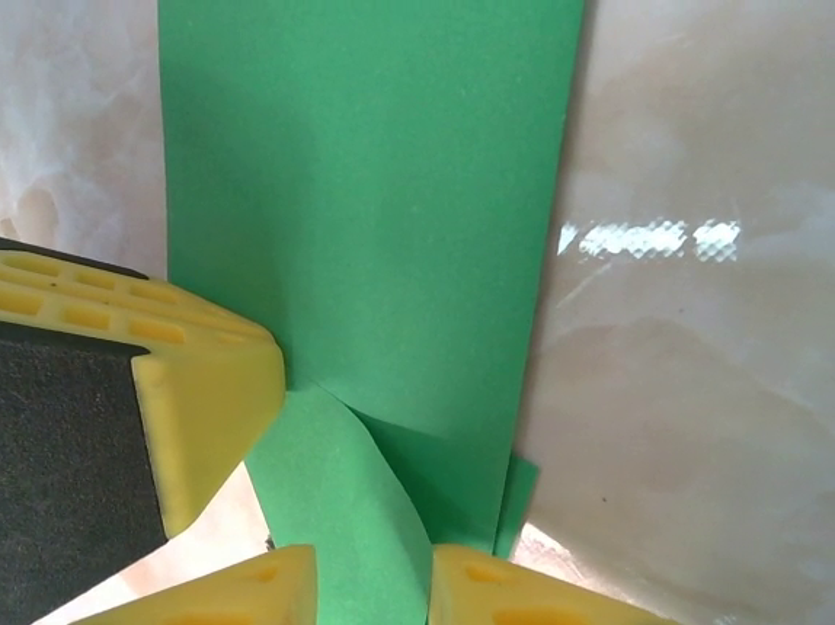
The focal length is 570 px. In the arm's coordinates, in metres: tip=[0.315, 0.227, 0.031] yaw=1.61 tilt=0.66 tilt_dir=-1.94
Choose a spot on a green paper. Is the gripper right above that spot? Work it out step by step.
Green paper: at (335, 497)
Spot straight below the gripper: (440, 517)
Offset right in the picture: about -0.026 m
Offset up in the picture: about -0.003 m
Picture right, in the arm's axes = (cos(yaw), sin(yaw)) = (cos(1.61), sin(1.61)) = (-0.039, 0.999)
Picture up, in the arm's axes = (-sin(yaw), cos(yaw)) = (-0.999, -0.039)
Move = offset right * picture right + offset up * picture up = -0.026 * (-0.039, 0.999) + (-0.003) * (-0.999, -0.039) = (0.004, -0.026) m
Goal = tip + move = (0.315, 0.227) + (0.004, -0.026) = (0.319, 0.201) m
Length of the move = sqrt(0.004^2 + (-0.026)^2) = 0.026 m
Lined up (within 0.02 m)? 0.026 >= 0.02, so no
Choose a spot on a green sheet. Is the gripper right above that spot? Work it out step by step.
Green sheet: at (361, 153)
Spot straight below the gripper: (440, 517)
Offset right in the picture: about -0.016 m
Offset up in the picture: about 0.069 m
Picture right, in the arm's axes = (cos(yaw), sin(yaw)) = (cos(1.61), sin(1.61)) = (-0.039, 0.999)
Picture up, in the arm's axes = (-sin(yaw), cos(yaw)) = (-0.999, -0.039)
Move = offset right * picture right + offset up * picture up = -0.016 * (-0.039, 0.999) + 0.069 * (-0.999, -0.039) = (-0.068, -0.019) m
Goal = tip + move = (0.315, 0.227) + (-0.068, -0.019) = (0.247, 0.208) m
Length of the move = sqrt((-0.068)^2 + (-0.019)^2) = 0.071 m
Lined up (within 0.02 m)? 0.071 >= 0.02, so no
